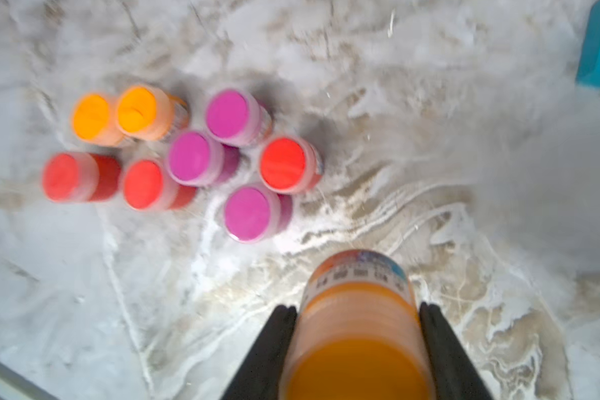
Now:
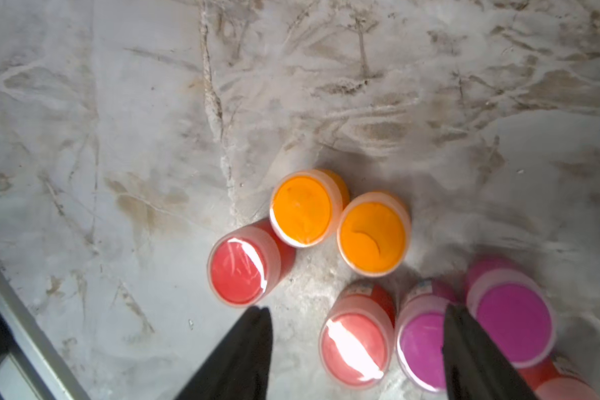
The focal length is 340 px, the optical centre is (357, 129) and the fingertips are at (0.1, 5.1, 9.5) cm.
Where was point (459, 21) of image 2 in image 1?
out of view
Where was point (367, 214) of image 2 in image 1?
[131, 98]
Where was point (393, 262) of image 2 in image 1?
[151, 118]
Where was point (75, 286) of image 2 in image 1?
out of view
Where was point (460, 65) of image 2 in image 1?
[192, 0]
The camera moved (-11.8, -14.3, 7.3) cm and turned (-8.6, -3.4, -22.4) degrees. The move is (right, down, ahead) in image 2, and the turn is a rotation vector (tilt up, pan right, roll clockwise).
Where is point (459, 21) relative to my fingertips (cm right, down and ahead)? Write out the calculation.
Same point in image 1: out of view, so can't triangulate
Estimated depth ≈ 18.5 cm
Right of the camera ≈ 5.5 cm
Down from the camera ≈ -5.5 cm
Offset = (right, down, depth) - fingertips = (5.5, -5.5, 18.5) - (0.1, 5.1, 9.5) = (5.4, -10.6, 9.0) cm
Would closing now pinch that exact spot? no
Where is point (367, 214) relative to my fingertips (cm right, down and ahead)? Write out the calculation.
Same point in image 1: (131, 98)
Lens distortion: small
Corrected for the turn = (131, 98) rotated by (8.6, 3.4, 22.4) degrees = (188, -33)
Disparity in y = -33 - 214 = -247 px
Pixels from centre = -33 - 129 = -162 px
Depth = (focal length · move down - pixels from centre · move ahead) / disparity = (340 · (-14.3) - (-162) · 7.3) / (-247) = (-4862 - (-1182.6)) / (-247) = -3679.4 / (-247) = 14.9 cm
Right of the camera ≈ 0.4 cm
Down from the camera ≈ 3.5 cm
Offset = (right, down, depth) - fingertips = (0.4, 3.5, 14.9) - (0.1, 5.1, 9.5) = (0.3, -1.6, 5.4) cm
Would closing now pinch that exact spot? no
